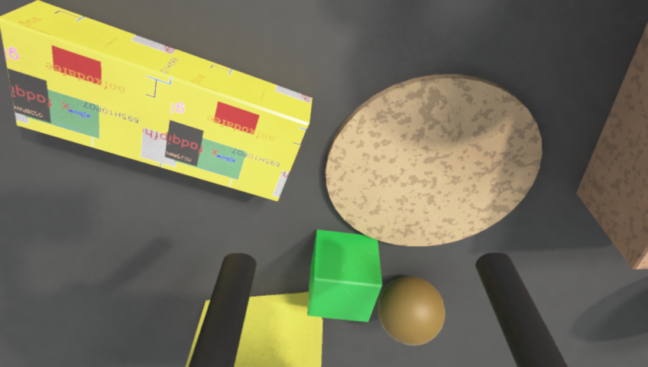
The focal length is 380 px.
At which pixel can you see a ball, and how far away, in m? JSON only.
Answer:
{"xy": [411, 310], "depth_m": 0.211}

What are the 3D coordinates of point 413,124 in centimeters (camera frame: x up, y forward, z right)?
(2.6, 16.7, 4.0)

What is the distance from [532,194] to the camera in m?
0.195

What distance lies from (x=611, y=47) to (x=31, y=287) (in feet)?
1.172

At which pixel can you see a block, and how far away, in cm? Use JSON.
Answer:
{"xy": [344, 276], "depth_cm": 19.3}

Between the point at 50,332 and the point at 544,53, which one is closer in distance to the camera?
the point at 544,53

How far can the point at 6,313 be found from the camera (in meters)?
0.284

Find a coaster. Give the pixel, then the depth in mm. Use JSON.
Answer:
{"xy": [433, 160], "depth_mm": 179}

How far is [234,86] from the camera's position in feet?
0.482

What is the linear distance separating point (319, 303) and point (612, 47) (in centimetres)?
17.3

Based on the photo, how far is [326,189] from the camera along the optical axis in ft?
0.649

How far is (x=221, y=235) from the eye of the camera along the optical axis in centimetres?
22.3

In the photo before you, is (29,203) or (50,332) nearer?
(29,203)

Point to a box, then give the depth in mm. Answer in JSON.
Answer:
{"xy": [150, 101], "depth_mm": 142}

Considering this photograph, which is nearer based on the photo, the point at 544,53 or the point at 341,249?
the point at 544,53

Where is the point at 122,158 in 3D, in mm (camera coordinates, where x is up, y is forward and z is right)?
(12, 189, -100)

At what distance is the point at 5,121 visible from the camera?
0.177 m

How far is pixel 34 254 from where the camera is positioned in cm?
23.9

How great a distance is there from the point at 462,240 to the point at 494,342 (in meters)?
0.124

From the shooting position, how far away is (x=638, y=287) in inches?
9.51

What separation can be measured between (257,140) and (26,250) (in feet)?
0.622
